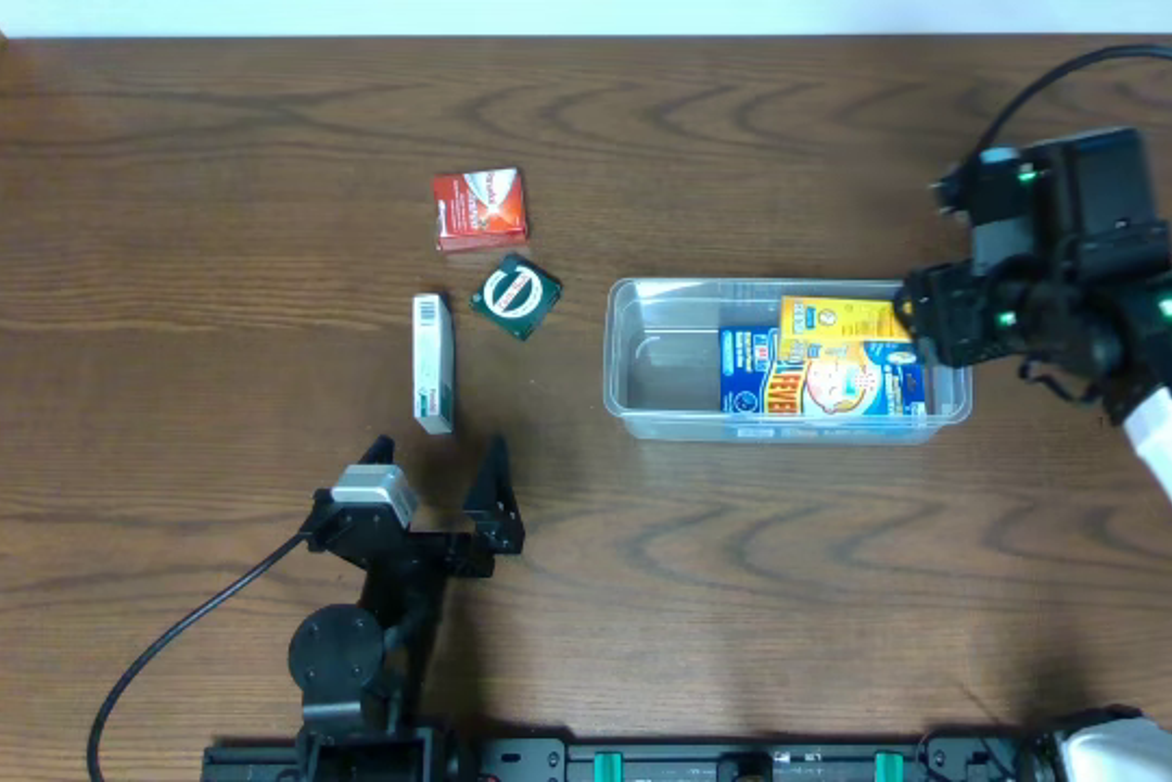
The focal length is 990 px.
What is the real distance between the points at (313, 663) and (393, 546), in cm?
11.4
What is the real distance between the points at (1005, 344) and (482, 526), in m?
0.376
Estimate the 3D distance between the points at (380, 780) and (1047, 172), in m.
0.539
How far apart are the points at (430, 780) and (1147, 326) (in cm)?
50.5
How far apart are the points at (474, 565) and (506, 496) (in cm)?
6.0
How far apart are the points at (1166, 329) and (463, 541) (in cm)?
45.7
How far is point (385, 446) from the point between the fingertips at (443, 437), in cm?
4.8
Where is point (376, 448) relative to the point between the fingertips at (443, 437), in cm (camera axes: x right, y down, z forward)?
-4.9, 0.8, -0.7
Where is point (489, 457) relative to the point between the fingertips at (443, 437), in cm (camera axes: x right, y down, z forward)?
4.2, 1.3, -3.4
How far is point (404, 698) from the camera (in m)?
0.658
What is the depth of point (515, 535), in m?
0.722
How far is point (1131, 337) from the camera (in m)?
0.463
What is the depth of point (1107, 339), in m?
0.475
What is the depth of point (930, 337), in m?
0.655
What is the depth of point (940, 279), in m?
0.628
